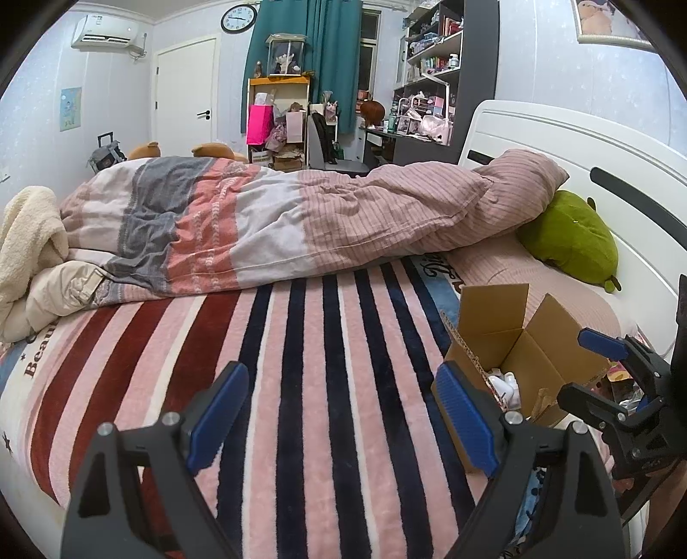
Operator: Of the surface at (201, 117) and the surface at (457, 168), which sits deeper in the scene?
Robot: surface at (201, 117)
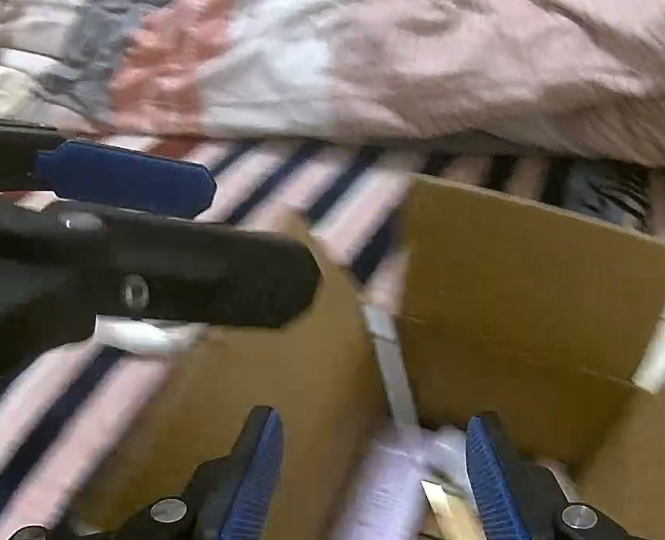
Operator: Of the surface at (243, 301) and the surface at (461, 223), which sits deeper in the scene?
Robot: surface at (461, 223)
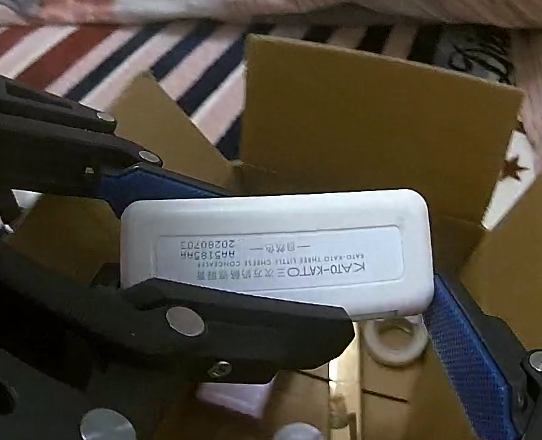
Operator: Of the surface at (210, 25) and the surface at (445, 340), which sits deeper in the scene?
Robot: surface at (210, 25)
